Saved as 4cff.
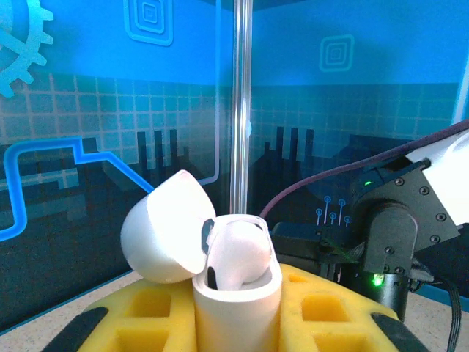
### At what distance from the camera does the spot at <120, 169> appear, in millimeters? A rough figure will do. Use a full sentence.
The estimated depth of the spot at <120, 169> from the camera is 588 mm.

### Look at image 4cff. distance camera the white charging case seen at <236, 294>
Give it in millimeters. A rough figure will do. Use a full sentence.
The white charging case seen at <236, 294> sits 59 mm from the camera.

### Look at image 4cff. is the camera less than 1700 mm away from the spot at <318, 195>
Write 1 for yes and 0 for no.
1

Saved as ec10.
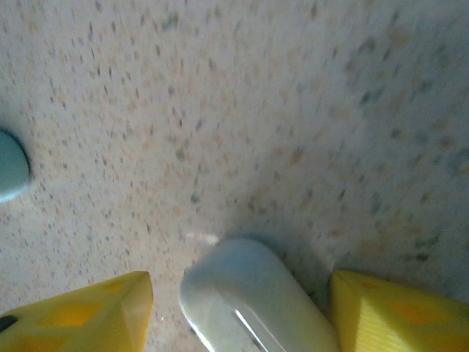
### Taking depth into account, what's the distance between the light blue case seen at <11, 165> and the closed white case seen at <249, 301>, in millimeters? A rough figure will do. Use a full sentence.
As the crow flies, the light blue case seen at <11, 165> to the closed white case seen at <249, 301> is 139 mm.

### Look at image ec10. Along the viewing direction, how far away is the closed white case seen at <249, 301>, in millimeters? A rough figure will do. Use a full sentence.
By my estimate, the closed white case seen at <249, 301> is 94 mm from the camera.

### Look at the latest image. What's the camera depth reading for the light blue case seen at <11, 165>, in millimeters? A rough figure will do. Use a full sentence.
The estimated depth of the light blue case seen at <11, 165> from the camera is 146 mm.

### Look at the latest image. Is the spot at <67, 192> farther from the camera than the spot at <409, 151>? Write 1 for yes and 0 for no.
1

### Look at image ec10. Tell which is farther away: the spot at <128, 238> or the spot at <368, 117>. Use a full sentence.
Between the spot at <128, 238> and the spot at <368, 117>, the greater distance from the camera belongs to the spot at <128, 238>.

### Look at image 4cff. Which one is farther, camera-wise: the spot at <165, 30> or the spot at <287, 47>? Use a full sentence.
Of the spot at <165, 30> and the spot at <287, 47>, the one sitting further away is the spot at <287, 47>.

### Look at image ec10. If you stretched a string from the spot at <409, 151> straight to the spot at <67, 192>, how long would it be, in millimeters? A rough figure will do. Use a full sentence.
The direct distance between the spot at <409, 151> and the spot at <67, 192> works out to 152 mm.

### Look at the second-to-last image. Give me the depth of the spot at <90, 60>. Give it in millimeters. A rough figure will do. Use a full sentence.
The spot at <90, 60> lies at roughly 507 mm from the camera.

